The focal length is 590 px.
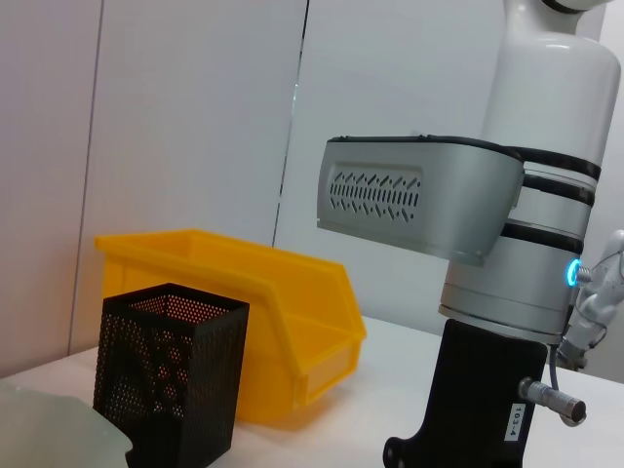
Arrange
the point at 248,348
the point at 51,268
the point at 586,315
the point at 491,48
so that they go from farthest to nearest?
the point at 586,315
the point at 491,48
the point at 51,268
the point at 248,348

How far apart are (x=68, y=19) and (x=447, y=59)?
1.713 ft

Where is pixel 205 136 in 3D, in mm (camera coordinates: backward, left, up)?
(-719, 121, 122)

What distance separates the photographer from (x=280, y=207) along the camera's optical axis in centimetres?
93.4

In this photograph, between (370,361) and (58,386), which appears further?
(370,361)

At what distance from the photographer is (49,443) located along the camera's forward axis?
34.8 cm

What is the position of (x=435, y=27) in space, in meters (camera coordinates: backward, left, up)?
(-0.840, -0.182, 0.293)

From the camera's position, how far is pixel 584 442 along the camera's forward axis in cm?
55.3

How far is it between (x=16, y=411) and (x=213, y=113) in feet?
1.48

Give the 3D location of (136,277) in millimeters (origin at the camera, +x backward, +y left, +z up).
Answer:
(-517, 147, -35)

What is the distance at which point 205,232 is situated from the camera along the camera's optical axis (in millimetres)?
639

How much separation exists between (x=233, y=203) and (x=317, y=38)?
0.950 ft

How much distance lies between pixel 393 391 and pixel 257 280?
0.23 metres

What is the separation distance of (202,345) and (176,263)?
0.13 metres

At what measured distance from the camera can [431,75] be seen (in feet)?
2.78

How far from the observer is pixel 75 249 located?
0.56 metres

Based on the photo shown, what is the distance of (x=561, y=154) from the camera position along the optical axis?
0.30 meters

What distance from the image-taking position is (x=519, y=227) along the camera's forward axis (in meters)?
0.30

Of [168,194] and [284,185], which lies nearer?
[168,194]

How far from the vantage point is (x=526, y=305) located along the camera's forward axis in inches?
11.76

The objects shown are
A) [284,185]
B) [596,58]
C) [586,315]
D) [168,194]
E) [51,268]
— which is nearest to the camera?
[596,58]

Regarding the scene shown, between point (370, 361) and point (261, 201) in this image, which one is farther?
point (261, 201)

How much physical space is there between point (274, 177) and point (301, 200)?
0.181ft
